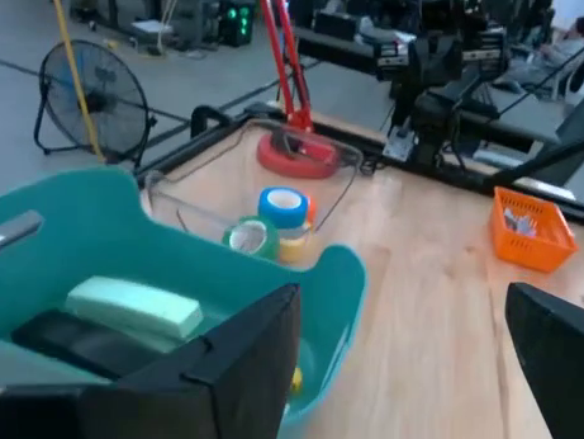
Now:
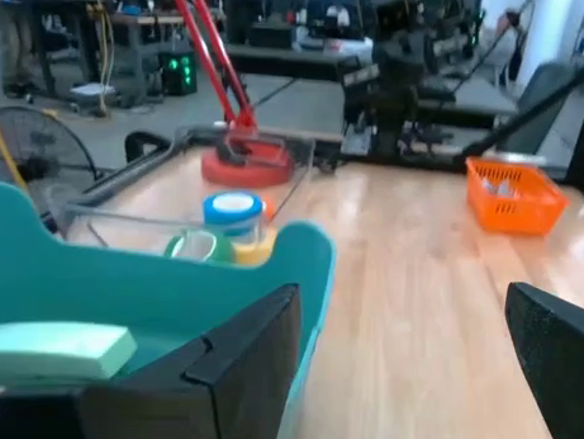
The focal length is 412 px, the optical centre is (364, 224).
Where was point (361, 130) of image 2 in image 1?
[404, 134]
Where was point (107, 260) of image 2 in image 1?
[185, 242]
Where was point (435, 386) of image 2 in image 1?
[424, 390]
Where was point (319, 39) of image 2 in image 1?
[381, 29]
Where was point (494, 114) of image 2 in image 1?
[532, 139]
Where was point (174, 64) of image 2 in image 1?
[233, 13]
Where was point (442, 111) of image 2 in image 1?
[482, 127]
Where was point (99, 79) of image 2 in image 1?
[160, 17]
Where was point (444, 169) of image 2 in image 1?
[473, 189]
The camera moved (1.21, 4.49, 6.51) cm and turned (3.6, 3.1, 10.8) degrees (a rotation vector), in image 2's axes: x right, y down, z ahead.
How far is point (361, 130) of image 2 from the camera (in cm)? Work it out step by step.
In image 1: (404, 134)
Lens distortion: small
Without the rotation = (404, 134) rotated by (-3.6, -3.1, -10.8) degrees = (366, 157)
Shift in y = 157 − 130 = 27 px
Pixels from centre = 157 − 224 = -67 px
Depth = (focal length × move down − pixels from centre × move ahead) ÷ shift = (412 × 4.49 − (-67) × 6.51) ÷ 27 = (1849.88 − (-436.17)) ÷ 27 = 2286.05 ÷ 27 = 84.7 cm
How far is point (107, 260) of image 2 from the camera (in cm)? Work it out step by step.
In image 1: (185, 242)
Lens distortion: small
Without the rotation = (185, 242) rotated by (-3.6, -3.1, -10.8) degrees = (166, 305)
Shift in x = 166 − 107 = 59 px
Pixels from centre = 166 − 364 = -198 px
Depth = (focal length × move right − pixels from centre × move ahead) ÷ shift = (412 × 1.21 − (-198) × 6.51) ÷ 59 = (498.52 − (-1288.98)) ÷ 59 = 1787.5 ÷ 59 = 30.3 cm
